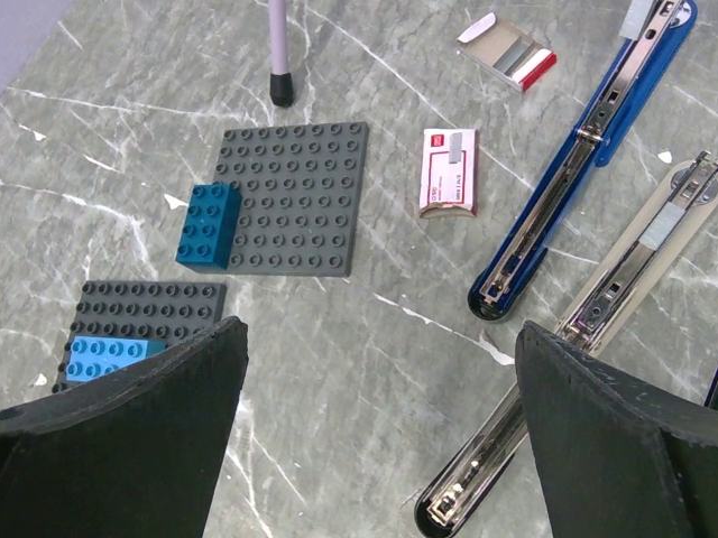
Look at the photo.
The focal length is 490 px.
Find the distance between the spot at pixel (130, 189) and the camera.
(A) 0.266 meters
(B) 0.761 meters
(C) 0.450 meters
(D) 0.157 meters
C
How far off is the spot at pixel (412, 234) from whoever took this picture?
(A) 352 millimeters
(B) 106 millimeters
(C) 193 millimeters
A
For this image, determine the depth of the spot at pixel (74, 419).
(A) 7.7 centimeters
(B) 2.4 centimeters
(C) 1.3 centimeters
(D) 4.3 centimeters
A
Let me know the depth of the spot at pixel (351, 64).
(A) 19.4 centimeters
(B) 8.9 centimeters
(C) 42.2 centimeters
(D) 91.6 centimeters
C
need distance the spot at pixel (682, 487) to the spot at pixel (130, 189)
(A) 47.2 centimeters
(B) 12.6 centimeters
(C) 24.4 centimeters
A
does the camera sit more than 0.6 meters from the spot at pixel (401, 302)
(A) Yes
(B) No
B
